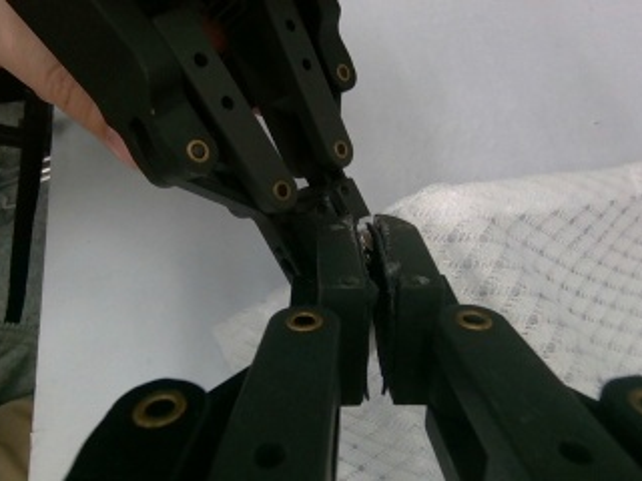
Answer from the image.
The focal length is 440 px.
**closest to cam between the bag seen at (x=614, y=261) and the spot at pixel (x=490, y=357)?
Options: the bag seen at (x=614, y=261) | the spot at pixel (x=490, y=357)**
the spot at pixel (x=490, y=357)

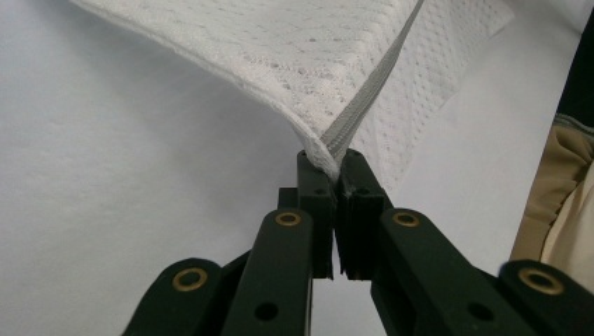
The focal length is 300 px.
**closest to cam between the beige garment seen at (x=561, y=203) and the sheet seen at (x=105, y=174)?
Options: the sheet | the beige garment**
the sheet

